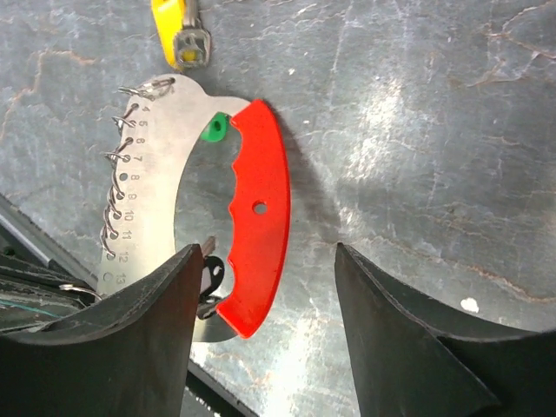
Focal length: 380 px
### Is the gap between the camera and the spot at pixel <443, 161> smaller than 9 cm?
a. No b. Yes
a. No

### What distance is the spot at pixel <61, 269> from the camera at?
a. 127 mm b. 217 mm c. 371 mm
c. 371 mm

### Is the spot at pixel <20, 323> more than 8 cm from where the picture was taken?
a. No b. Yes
b. Yes

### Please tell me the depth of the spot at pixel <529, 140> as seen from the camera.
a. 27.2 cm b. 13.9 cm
b. 13.9 cm

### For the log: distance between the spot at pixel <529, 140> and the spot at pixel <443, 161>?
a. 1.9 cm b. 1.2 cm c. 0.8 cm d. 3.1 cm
d. 3.1 cm

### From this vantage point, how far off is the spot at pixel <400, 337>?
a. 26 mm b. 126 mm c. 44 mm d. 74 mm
d. 74 mm

